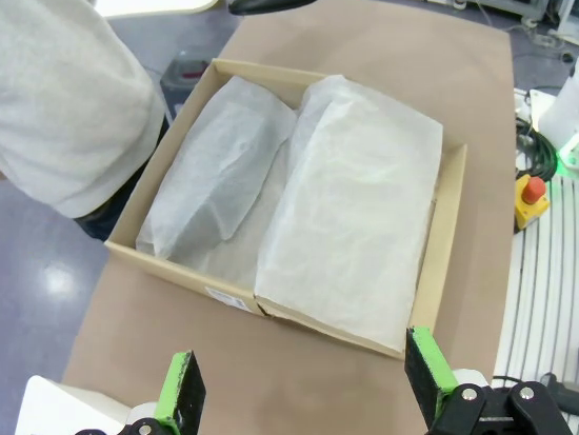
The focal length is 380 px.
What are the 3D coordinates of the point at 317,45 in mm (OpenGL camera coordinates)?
(53, 344, -710)

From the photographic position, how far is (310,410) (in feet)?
1.42

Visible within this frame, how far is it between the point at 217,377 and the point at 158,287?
159mm

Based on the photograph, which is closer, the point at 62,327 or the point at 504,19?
the point at 62,327

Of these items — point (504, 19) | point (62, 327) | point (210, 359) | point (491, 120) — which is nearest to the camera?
point (210, 359)

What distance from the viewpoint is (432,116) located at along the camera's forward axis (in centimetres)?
60.5

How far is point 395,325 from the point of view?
0.42 m

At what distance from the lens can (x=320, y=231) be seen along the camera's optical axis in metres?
0.42

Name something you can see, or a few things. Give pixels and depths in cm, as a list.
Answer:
- box (438, 249): 46.1 cm

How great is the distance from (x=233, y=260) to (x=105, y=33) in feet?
1.35

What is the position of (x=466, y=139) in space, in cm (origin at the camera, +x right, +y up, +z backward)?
(29.4, 13.3, -58.0)

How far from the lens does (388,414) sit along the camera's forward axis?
0.42 m

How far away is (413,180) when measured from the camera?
0.47 metres

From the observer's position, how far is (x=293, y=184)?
432 mm

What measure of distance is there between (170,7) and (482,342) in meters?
0.82

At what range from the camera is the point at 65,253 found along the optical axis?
5.252 ft

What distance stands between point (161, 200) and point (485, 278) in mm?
452

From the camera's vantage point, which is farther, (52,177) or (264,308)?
(52,177)
